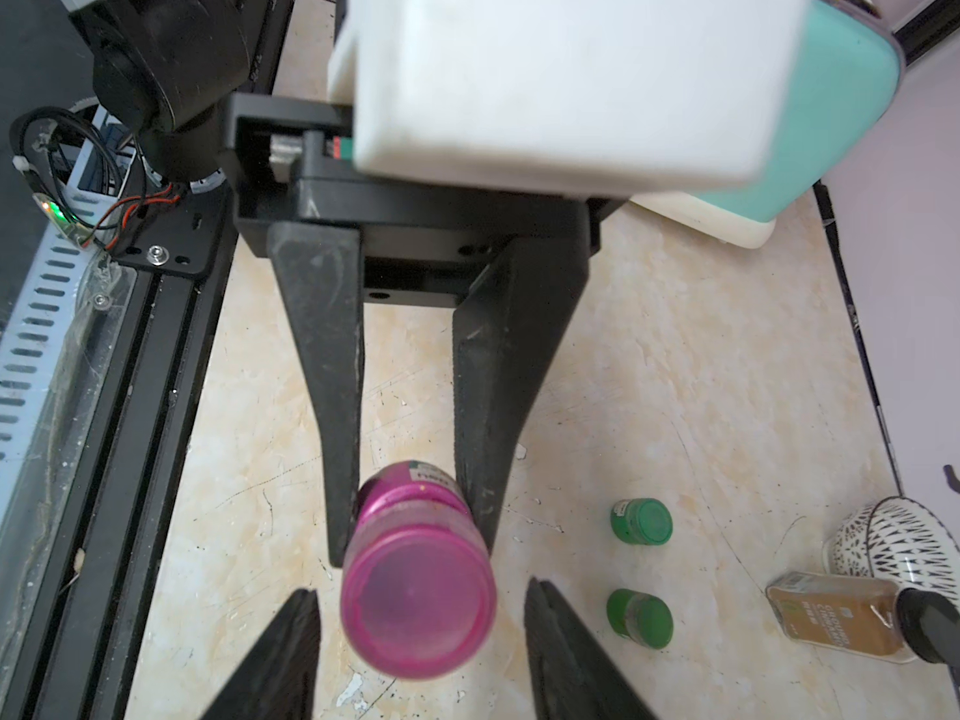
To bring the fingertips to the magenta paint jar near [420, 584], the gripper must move 0.0 inches to the left, 0.2 inches up and 0.1 inches forward.
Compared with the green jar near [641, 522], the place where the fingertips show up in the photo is lower.
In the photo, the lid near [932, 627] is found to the right of the gripper.
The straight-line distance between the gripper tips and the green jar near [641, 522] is 12.3 inches.
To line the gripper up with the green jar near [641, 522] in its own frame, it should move 6.8 inches to the right and 6.8 inches down.
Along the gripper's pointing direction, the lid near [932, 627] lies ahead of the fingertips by 5.2 inches.
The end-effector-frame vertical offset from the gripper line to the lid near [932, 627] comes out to 7.8 inches down.
